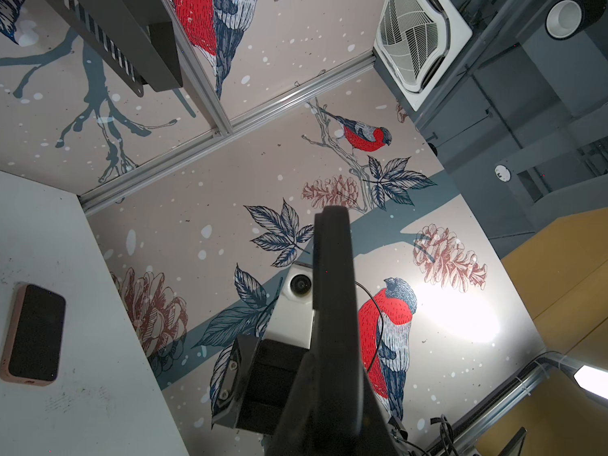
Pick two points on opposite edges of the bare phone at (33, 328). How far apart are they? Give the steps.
Real size ≈ 14.7 cm
Endpoints: (26, 383), (40, 287)
Size in pixels = sqrt((40 - 26)^2 + (383 - 287)^2) = 97 px
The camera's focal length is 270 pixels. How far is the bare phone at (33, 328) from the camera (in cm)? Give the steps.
Depth = focal length * real size / size in pixels = 270 * 14.7 / 97 = 40.9 cm
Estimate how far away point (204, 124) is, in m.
0.772
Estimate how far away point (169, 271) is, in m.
0.748
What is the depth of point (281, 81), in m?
0.801
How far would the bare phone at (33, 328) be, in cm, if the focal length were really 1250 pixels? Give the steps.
Depth = focal length * real size / size in pixels = 1250 * 14.7 / 97 = 189.4 cm
